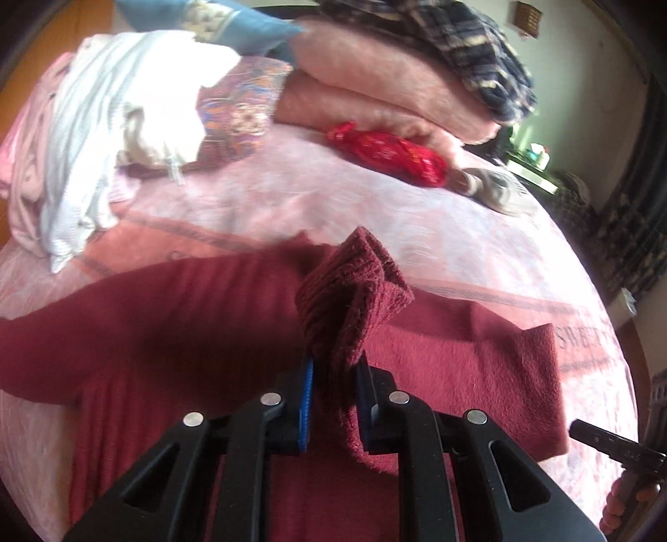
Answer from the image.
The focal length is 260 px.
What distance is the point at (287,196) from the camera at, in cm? 39.4 centimetres.
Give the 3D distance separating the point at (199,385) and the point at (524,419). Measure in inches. 11.8 inches.
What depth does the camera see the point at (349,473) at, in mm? 159 millimetres.
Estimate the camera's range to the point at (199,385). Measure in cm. 18.2 centimetres.
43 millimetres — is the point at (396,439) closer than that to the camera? No.
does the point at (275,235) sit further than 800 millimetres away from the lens No.
